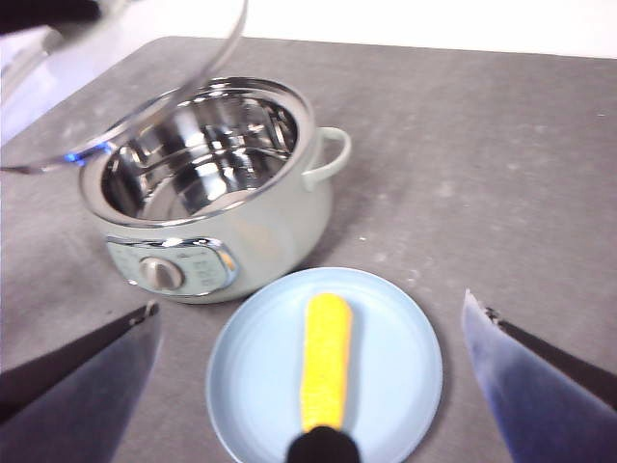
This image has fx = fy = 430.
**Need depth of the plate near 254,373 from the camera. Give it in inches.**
15.5 in

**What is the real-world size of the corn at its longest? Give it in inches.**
4.4 in

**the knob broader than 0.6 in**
Yes

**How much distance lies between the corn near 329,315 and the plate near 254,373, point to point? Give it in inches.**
3.5 in

